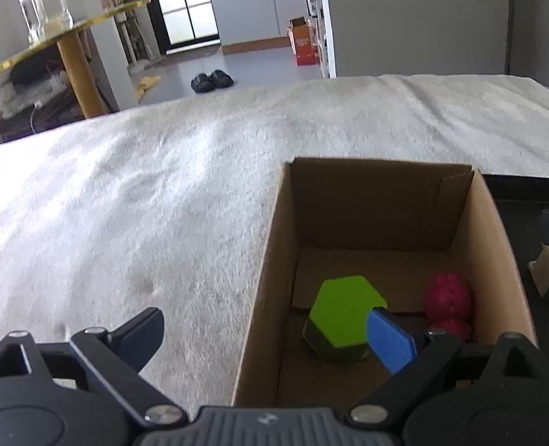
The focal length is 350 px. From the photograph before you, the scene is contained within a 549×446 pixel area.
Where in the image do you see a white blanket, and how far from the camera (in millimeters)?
(106, 215), 419 millimeters

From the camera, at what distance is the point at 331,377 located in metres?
0.215

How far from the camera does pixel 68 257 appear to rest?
368 millimetres

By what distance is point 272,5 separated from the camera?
2.246 meters

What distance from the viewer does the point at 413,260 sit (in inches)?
11.06

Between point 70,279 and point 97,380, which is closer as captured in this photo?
point 97,380

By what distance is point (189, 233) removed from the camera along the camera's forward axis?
363 millimetres

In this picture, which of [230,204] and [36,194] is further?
[36,194]

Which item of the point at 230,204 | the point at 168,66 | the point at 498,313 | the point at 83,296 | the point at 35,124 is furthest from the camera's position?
the point at 168,66

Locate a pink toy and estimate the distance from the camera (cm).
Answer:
(449, 298), 21.4 cm

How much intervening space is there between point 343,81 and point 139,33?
2.810m

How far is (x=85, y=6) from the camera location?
4.076ft

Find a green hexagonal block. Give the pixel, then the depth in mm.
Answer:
(342, 318), 203 mm

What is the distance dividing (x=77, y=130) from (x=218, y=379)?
70.4cm

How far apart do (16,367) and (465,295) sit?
9.83 inches

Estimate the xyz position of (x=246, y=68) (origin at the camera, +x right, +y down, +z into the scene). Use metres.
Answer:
(-0.185, -1.038, 2.183)

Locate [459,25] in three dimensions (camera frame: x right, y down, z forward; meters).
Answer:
(0.849, -0.900, 1.246)

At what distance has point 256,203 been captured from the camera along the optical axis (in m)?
0.388

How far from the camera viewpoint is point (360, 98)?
1.879ft

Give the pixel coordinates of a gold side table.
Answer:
(73,40)

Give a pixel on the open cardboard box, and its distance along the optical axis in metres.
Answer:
[266, 262], 0.189 metres

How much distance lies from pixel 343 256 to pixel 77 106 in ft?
4.503
